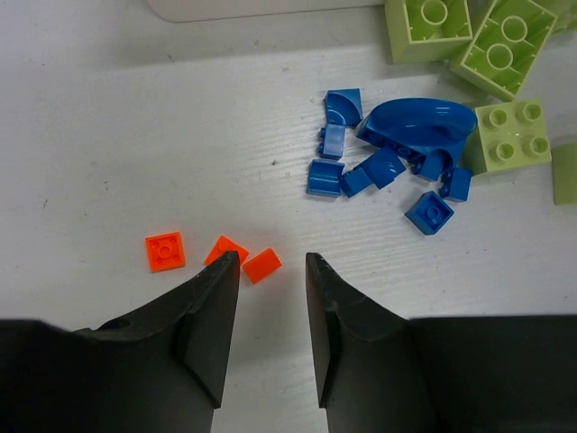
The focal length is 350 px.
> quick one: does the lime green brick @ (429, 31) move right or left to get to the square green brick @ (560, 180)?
right
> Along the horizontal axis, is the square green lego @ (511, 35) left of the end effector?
nope
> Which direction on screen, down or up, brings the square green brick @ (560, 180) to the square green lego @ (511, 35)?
up
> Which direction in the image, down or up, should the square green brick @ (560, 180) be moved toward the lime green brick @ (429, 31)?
up
